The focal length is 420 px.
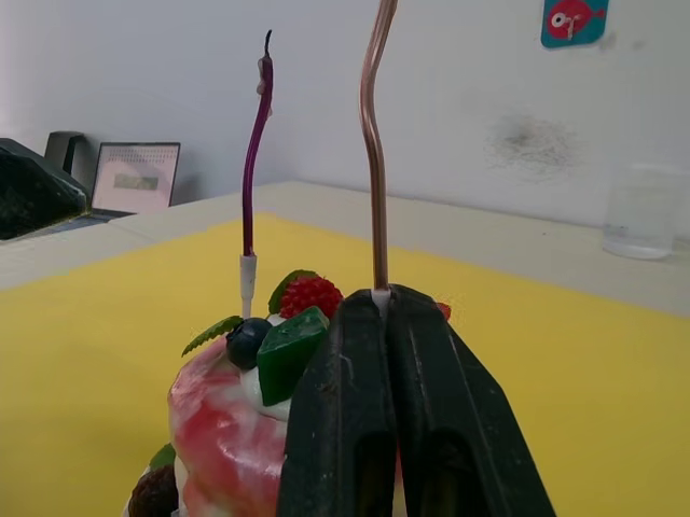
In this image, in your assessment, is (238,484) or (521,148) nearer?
(238,484)

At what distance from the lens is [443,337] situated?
74 millimetres

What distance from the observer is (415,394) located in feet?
0.21

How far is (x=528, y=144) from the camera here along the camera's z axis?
0.60 metres

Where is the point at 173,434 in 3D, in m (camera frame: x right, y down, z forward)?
(-0.049, 0.050, 0.117)

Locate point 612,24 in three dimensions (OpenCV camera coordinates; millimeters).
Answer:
(323, -284, 506)

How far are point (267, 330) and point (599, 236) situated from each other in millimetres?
538

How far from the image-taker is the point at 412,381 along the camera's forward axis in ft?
0.21

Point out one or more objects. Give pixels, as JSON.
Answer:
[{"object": "reddish-brown candle", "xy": [373, 141]}]

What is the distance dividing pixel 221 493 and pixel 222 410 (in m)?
0.02

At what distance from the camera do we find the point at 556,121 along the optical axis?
571mm

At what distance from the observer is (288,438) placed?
61 millimetres

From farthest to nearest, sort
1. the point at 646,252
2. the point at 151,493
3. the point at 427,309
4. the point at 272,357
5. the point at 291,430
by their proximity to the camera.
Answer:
the point at 646,252
the point at 151,493
the point at 272,357
the point at 427,309
the point at 291,430

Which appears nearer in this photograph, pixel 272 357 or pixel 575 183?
pixel 272 357

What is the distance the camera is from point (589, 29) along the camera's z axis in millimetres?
522

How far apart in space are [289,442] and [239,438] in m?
0.05

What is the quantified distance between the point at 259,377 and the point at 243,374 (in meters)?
0.01

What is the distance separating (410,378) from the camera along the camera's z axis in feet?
0.21
